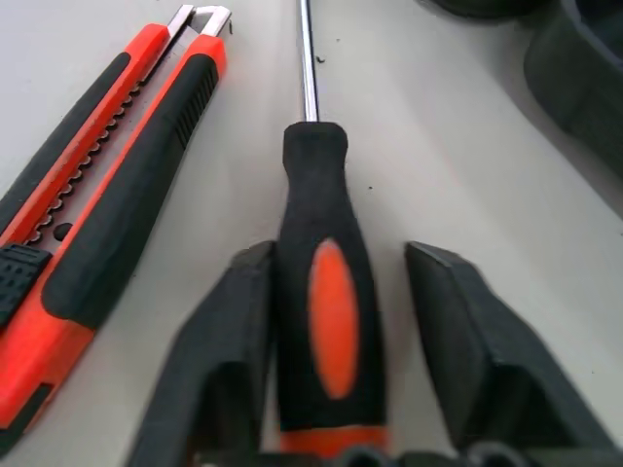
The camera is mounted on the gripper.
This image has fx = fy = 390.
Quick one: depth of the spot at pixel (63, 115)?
The spot at pixel (63, 115) is at a depth of 4.5 inches.
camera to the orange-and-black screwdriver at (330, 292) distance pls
The distance between the lens and the orange-and-black screwdriver at (330, 292) is 3.1 inches.
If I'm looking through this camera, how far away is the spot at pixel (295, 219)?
The z-distance from the camera to the spot at pixel (295, 219) is 3.7 inches.
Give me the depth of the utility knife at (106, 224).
The range from the camera to the utility knife at (106, 224) is 3.4 inches.
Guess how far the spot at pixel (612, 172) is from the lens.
From the look of it, the spot at pixel (612, 172) is 4.5 inches from the camera.
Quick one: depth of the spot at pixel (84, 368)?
The spot at pixel (84, 368) lies at roughly 3.4 inches from the camera.
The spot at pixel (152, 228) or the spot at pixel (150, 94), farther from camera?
Of the spot at pixel (152, 228) and the spot at pixel (150, 94), the one farther from the camera is the spot at pixel (150, 94).
